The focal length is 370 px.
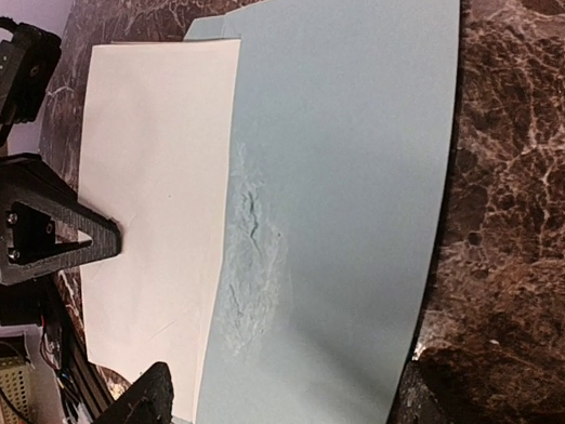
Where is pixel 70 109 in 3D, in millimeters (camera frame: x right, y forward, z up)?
(-223, 336, 105)

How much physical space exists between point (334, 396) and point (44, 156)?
473mm

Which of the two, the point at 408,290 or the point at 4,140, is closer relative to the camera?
the point at 408,290

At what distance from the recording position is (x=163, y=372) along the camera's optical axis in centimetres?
9.1

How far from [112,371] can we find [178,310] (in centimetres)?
13.5

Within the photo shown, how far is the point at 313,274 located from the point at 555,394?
3.22 inches

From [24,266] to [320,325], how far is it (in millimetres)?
163

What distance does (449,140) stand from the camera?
0.296 ft

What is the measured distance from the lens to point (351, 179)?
110mm

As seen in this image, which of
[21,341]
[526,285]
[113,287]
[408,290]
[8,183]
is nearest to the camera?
[526,285]

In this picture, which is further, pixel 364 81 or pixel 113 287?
pixel 113 287

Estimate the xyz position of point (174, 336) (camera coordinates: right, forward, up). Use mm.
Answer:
(-53, 171, -62)

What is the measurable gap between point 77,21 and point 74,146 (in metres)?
0.184

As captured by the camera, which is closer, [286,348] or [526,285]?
[526,285]

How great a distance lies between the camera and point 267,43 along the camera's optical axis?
13.7cm

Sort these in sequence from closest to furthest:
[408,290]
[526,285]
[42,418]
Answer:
[526,285]
[408,290]
[42,418]

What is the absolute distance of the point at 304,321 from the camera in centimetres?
12.1

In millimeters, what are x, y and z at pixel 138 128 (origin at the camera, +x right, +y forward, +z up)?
(-70, 168, 40)

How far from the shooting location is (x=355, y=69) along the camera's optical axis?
0.110 meters

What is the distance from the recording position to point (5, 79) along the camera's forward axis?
14.4 centimetres

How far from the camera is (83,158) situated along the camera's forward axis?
0.179m

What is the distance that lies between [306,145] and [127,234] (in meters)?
0.110

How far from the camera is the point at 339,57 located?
0.114 metres
